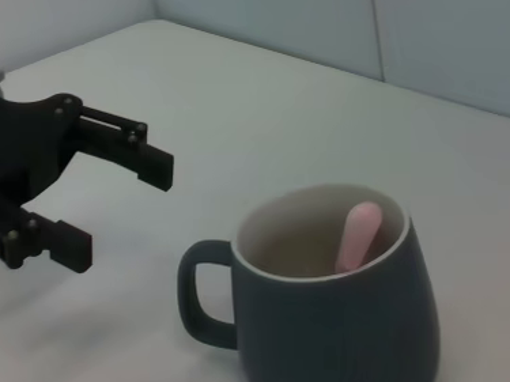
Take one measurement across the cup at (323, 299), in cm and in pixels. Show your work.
Real span ≈ 12.4 cm
Opposite edges: (178, 299), (433, 299)
Span in the image = 433 - 178 = 255 px
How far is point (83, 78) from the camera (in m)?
0.852
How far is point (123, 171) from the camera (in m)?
0.638
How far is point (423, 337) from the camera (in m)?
0.358
